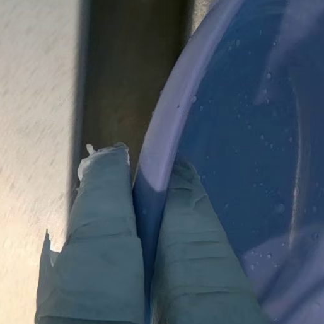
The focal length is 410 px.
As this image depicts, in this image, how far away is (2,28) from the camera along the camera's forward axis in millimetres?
352

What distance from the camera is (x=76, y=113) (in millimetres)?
345

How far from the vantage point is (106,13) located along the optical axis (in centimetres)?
37.2

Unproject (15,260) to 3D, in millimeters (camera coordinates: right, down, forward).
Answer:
(-140, 94, 368)

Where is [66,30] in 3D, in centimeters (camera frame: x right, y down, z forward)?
(-8.0, -10.8, 33.3)

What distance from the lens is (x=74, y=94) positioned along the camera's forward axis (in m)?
0.338

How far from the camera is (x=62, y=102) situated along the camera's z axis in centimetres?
33.9

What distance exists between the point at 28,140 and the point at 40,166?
27 mm

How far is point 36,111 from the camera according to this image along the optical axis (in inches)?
13.69

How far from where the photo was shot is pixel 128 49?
1.367ft

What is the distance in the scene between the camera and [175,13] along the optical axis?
50.0 cm

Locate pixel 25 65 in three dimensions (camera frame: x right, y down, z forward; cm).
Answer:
(-12.0, -8.5, 34.8)

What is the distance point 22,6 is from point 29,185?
15.6 cm

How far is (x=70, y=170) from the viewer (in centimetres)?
34.0

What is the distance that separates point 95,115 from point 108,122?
0.026 meters

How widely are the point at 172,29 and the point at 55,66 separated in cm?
20.2
